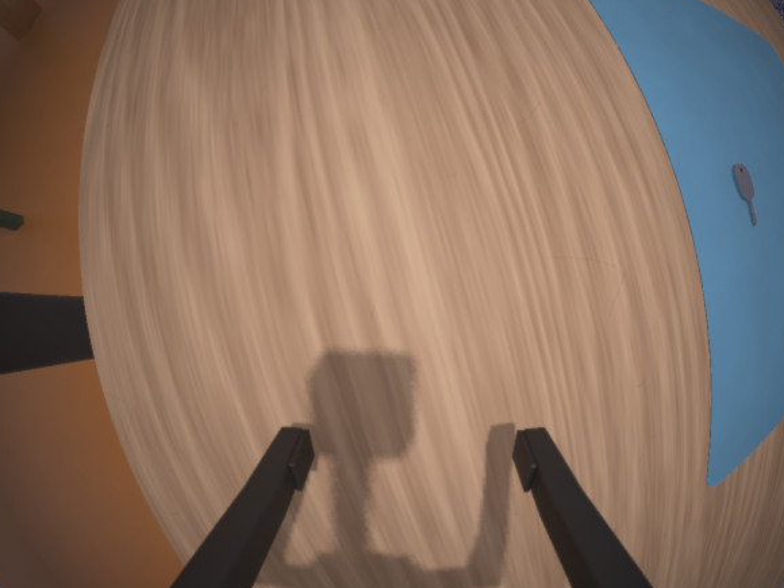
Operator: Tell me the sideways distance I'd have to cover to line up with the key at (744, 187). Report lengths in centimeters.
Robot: From here, 22.4 centimeters to the right.
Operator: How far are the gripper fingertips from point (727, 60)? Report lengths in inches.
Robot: My estimate: 15.3 inches.
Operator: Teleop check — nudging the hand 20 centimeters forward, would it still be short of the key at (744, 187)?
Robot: no
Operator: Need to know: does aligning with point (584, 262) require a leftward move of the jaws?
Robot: no
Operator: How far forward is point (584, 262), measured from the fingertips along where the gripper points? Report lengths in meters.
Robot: 0.047 meters or so.
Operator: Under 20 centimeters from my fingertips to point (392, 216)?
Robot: yes
